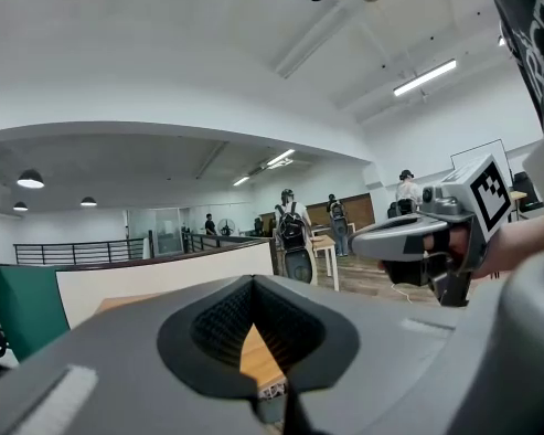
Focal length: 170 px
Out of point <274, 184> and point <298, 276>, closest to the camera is point <298, 276>.
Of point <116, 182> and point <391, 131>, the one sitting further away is point <116, 182>.
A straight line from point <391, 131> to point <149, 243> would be 28 ft long.
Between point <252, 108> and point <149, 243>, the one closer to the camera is point <252, 108>.
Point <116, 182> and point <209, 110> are 19 ft apart.
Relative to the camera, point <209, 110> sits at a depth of 5 ft.
